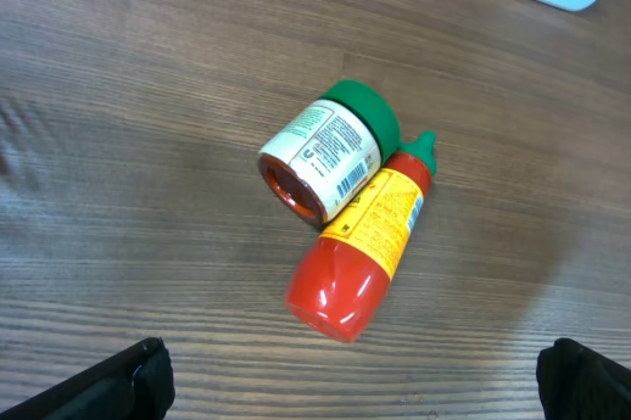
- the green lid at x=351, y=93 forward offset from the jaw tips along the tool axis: 20.5 cm
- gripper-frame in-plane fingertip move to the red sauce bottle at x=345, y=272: left by 0.9 cm, down by 6.4 cm
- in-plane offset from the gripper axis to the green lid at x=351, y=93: left by 0.6 cm, up by 3.2 cm
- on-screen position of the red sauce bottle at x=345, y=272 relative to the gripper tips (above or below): above
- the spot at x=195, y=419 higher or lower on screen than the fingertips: lower
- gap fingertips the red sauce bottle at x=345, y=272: 15.0 cm
